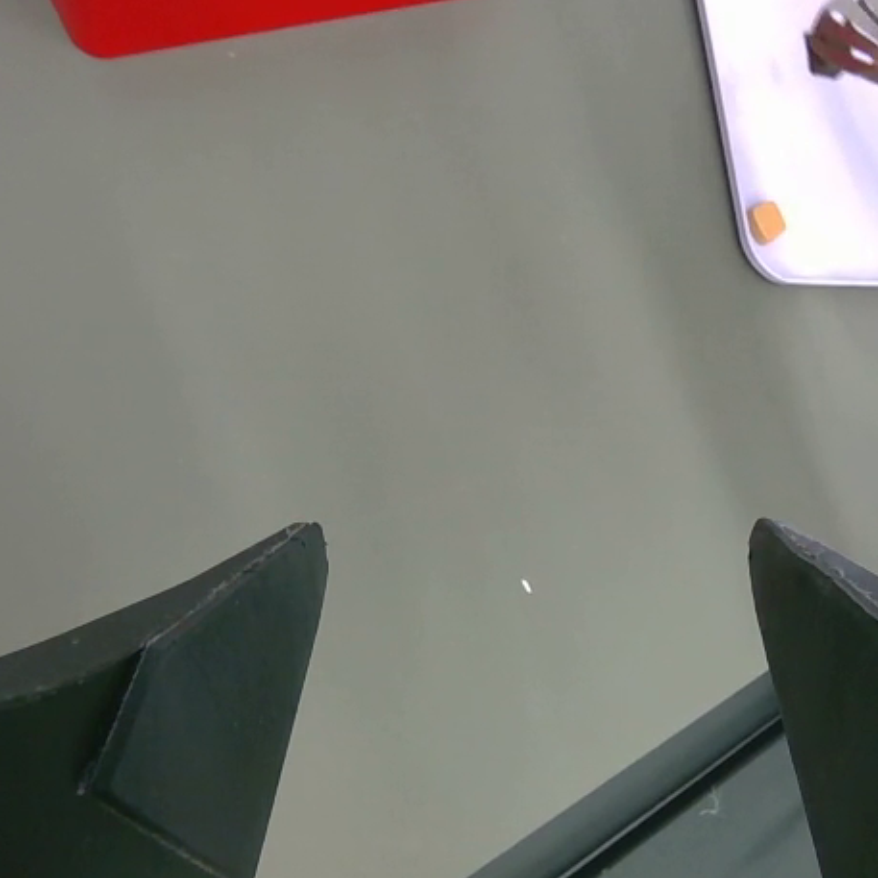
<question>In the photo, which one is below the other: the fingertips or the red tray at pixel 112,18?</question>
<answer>the fingertips</answer>
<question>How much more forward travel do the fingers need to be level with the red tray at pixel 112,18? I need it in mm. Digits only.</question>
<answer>276</answer>
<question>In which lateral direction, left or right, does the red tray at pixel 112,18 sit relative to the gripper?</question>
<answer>left</answer>
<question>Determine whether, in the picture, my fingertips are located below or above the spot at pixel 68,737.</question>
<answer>above</answer>
